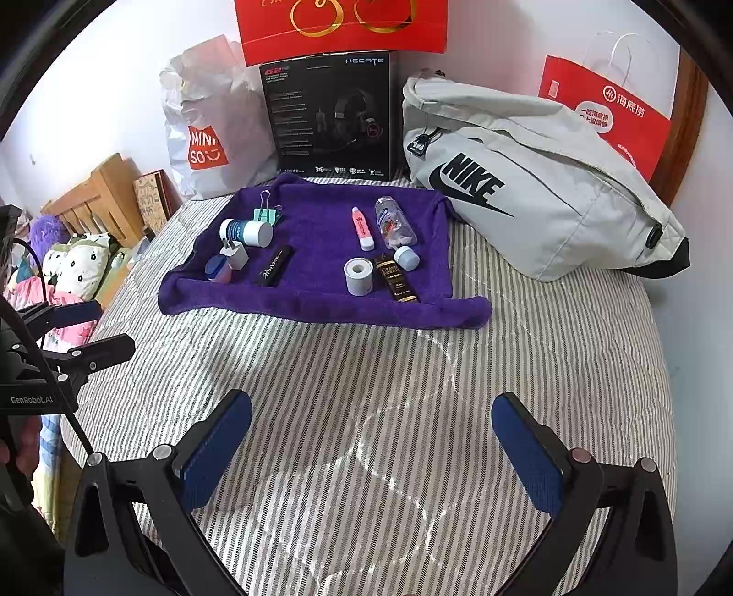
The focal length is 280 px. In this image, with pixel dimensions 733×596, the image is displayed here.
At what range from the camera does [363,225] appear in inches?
14.21

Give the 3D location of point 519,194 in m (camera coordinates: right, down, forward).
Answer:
(0.166, -0.133, 0.268)

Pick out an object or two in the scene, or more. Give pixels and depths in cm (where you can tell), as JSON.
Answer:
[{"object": "dark tube", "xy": [395, 278], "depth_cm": 30.8}, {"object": "purple towel", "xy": [320, 307], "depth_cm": 27.7}, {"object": "grey Nike bag", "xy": [526, 183], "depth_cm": 25.8}, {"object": "pink marker", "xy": [362, 229], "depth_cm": 35.7}, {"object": "clear bottle", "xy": [393, 225]}, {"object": "white roll", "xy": [358, 276], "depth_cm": 28.9}]

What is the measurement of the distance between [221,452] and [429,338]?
0.232 metres

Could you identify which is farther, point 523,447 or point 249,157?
point 249,157

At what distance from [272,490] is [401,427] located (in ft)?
0.424

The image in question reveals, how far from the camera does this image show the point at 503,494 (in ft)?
0.620

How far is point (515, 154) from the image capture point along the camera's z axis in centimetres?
26.5

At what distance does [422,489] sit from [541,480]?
0.552 ft

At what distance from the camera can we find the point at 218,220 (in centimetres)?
36.8

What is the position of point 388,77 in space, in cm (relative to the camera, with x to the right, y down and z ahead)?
(2.3, -33.5, 30.0)

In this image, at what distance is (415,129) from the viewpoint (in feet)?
1.238

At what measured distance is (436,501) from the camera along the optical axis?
0.629ft

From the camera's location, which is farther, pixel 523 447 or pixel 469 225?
pixel 469 225

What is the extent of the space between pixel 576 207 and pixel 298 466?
1.198 ft

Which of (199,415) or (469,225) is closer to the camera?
(199,415)

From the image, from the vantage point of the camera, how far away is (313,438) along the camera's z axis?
22.9cm

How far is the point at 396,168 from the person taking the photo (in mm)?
463
